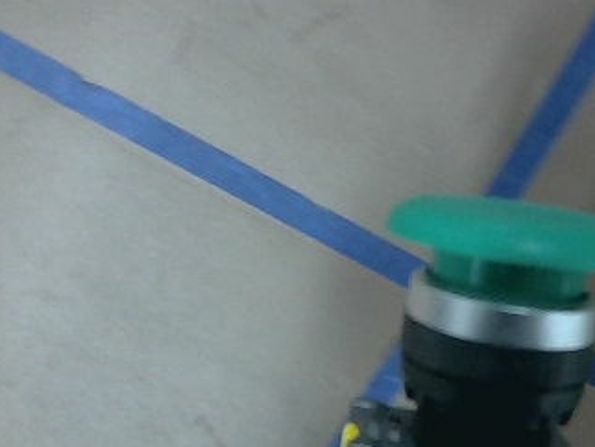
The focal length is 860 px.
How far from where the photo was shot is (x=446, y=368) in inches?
5.21

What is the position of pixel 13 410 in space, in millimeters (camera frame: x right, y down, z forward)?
(-84, 56, 263)

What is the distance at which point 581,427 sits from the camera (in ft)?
0.816

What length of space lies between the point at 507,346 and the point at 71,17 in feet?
0.522

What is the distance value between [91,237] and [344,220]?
7.2 cm

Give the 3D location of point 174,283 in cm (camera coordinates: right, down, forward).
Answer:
(-3.5, 1.7, 25.0)

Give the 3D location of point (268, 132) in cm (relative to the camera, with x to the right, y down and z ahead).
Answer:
(-0.8, -2.5, 23.9)

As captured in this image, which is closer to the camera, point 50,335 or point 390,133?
point 390,133

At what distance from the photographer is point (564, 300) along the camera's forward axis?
0.134 meters

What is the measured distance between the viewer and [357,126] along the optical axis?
236mm

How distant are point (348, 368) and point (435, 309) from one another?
0.120 m

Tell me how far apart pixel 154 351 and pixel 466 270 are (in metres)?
0.140

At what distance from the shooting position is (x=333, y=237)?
0.243 m

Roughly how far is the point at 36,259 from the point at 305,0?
105 mm

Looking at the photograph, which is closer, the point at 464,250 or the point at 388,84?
the point at 464,250

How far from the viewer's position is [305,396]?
0.254 metres

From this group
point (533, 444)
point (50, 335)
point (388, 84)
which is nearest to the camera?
point (533, 444)

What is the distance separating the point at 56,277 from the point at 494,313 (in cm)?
15.8

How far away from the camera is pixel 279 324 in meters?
0.250

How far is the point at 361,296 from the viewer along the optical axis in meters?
0.246

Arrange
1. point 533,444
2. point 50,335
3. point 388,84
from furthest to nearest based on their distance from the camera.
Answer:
1. point 50,335
2. point 388,84
3. point 533,444

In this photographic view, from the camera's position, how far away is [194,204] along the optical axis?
245 millimetres
